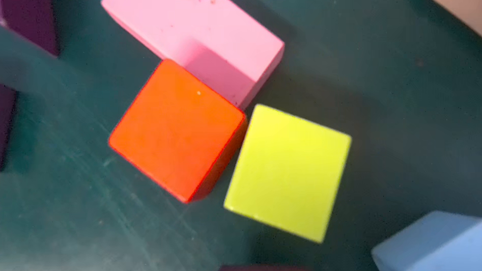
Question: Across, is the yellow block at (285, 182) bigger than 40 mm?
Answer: no

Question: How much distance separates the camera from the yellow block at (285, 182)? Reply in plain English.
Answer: The yellow block at (285, 182) sits about 97 mm away.

